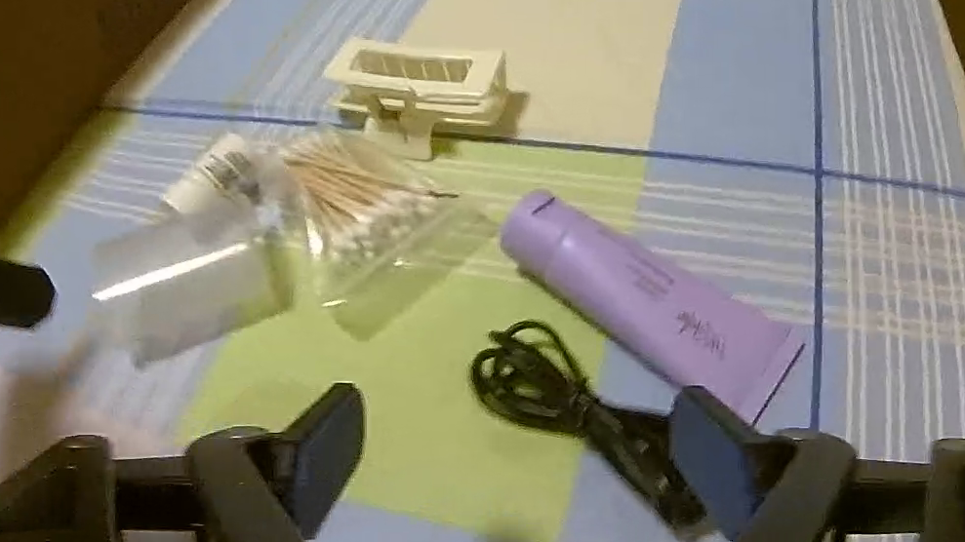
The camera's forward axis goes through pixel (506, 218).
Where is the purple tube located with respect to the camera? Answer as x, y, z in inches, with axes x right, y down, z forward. [2.2, 1.3, 9.4]
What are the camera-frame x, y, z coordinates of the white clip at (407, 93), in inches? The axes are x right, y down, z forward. [-1.9, -2.3, 12.5]
